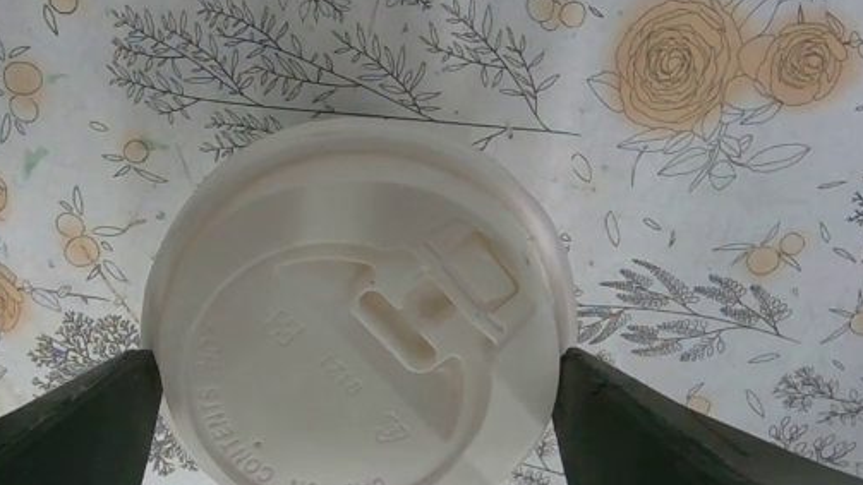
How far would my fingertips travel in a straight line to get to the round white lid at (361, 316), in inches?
about 0.5 in

